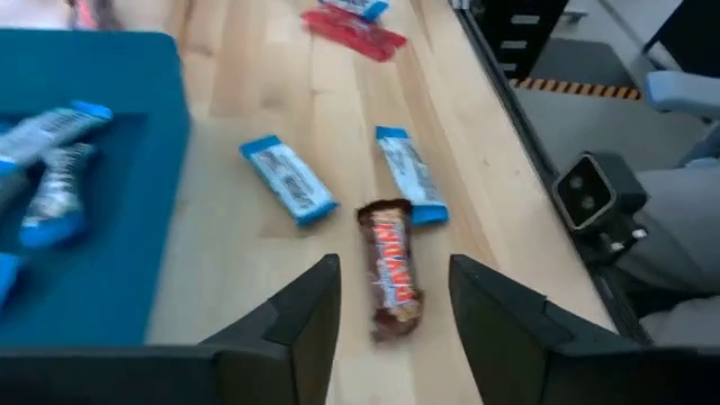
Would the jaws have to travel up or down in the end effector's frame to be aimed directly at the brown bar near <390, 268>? down
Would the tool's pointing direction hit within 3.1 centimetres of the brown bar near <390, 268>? nope
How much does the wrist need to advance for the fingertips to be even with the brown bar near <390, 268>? 95 millimetres
